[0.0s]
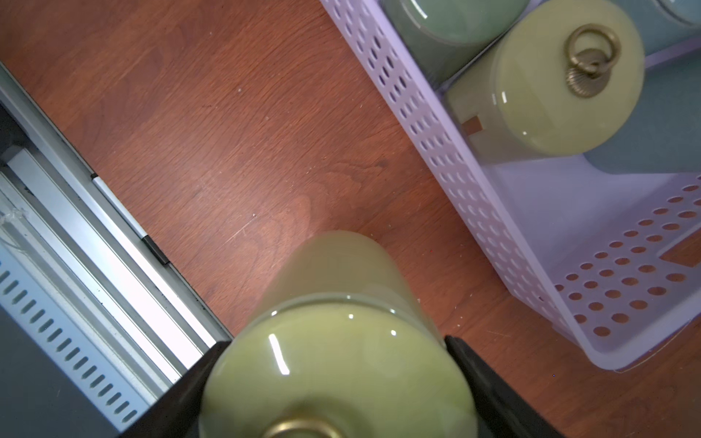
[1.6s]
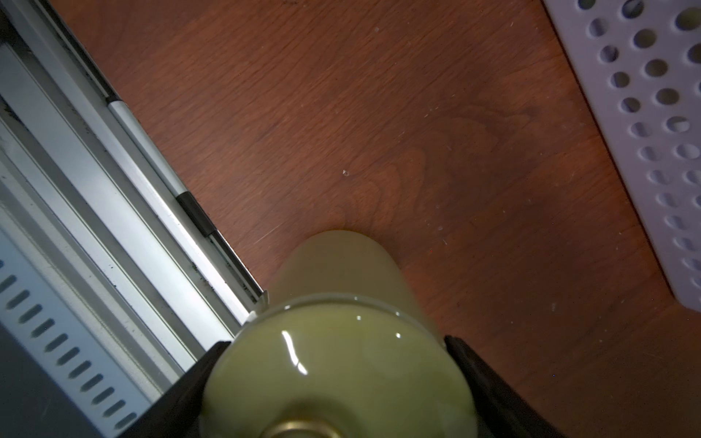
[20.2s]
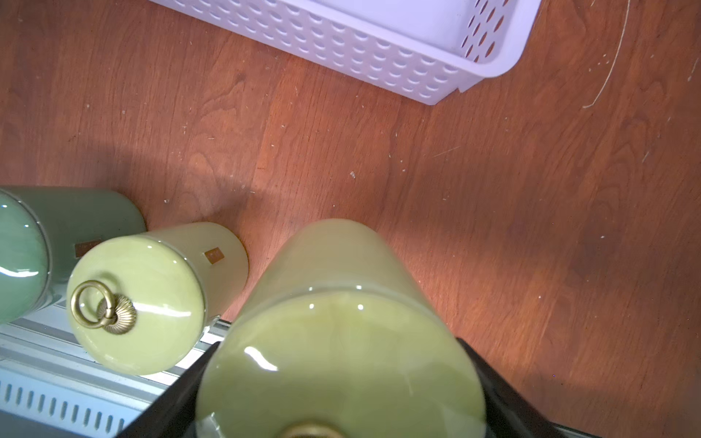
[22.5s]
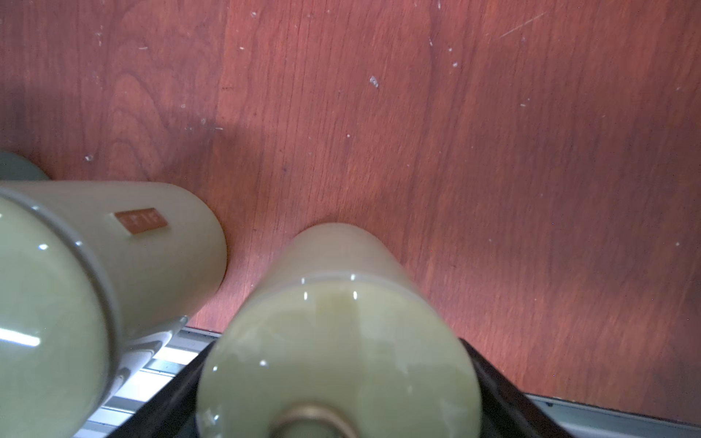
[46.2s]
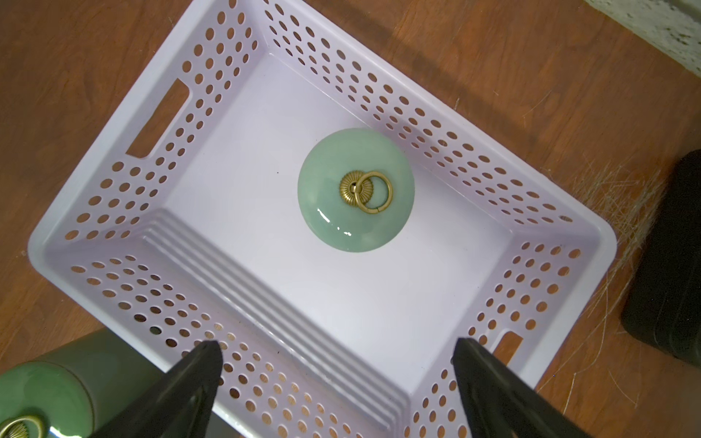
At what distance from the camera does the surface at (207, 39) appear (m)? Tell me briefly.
That's 0.196 m.

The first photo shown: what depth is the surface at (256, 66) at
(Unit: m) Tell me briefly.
It's about 0.208 m away.

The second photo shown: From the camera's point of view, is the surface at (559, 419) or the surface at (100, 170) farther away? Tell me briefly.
The surface at (559, 419) sits farther back.

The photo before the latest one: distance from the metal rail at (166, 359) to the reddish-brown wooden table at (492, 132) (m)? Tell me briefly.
Roughly 0.236 m in a straight line.

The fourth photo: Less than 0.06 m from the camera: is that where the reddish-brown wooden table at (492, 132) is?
No

